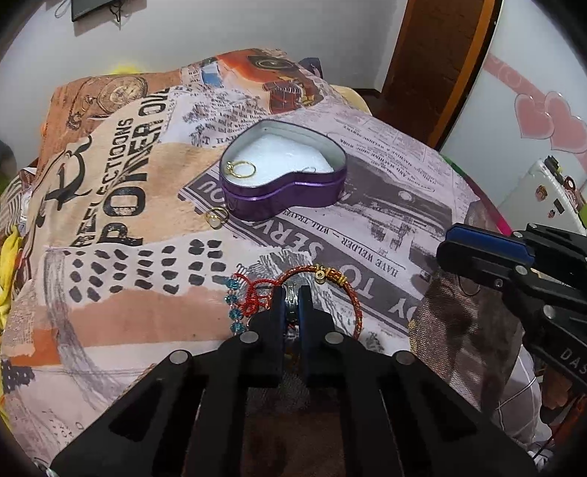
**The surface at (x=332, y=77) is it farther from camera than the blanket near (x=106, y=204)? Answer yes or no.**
Yes.

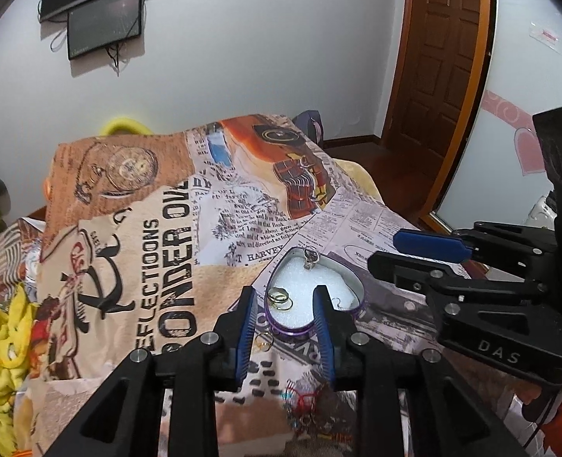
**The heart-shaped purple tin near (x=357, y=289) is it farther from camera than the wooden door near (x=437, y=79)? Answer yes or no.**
No.

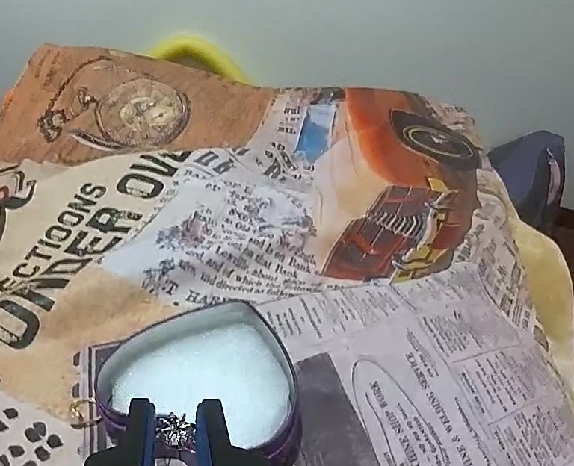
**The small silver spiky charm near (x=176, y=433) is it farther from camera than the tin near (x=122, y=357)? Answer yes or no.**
No.

